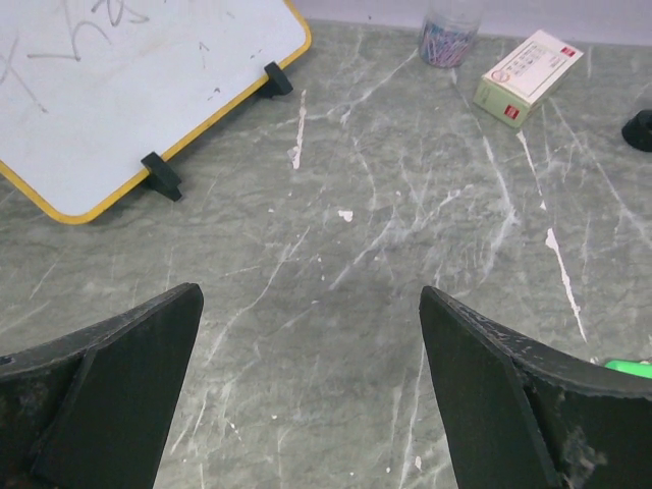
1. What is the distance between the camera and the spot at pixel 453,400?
4.3 in.
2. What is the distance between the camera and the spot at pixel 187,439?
9.7 in.
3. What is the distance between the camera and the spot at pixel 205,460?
9.5 in.
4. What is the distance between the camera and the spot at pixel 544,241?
13.3 in.
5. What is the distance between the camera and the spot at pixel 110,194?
11.7 in.
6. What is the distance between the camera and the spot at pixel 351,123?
15.4 in.
